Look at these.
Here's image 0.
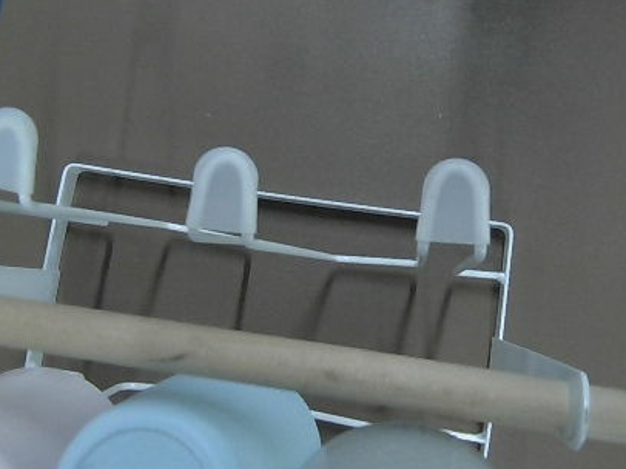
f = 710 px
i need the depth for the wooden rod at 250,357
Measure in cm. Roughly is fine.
19

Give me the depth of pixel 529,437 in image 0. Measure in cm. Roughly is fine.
34

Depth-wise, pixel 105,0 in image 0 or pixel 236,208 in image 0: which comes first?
pixel 236,208 in image 0

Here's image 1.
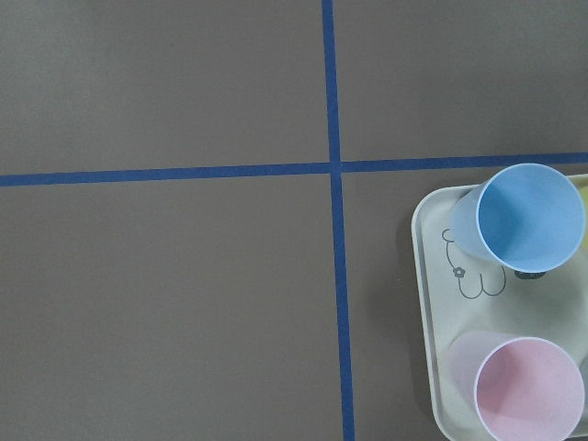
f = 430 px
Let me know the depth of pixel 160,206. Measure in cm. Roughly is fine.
38

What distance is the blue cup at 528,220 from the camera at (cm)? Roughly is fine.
35

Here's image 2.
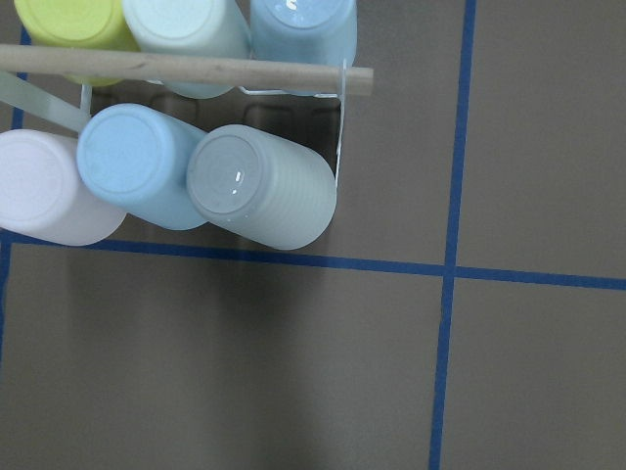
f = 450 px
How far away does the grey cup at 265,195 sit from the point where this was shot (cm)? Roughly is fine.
24

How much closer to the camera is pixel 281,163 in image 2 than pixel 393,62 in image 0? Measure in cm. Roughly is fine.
12

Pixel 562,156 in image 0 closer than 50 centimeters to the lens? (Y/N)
Y

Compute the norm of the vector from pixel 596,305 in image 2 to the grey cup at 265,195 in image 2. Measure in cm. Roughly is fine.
32

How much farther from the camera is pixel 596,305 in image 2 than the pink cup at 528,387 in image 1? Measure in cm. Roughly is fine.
6

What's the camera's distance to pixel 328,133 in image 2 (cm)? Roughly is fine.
40

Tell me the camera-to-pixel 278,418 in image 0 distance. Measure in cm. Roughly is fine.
25

